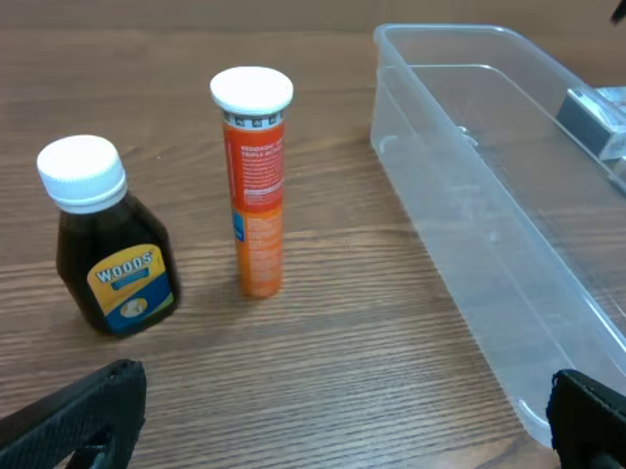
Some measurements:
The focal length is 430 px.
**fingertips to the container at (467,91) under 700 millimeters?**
Yes.

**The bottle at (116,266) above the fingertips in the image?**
Yes.

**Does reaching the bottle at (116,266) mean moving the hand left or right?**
Left.

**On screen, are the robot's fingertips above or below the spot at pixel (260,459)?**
Above.

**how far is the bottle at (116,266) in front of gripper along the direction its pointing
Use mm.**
101 millimeters.

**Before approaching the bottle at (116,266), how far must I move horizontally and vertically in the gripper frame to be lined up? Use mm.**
Left: 108 millimeters, then down: 28 millimeters.

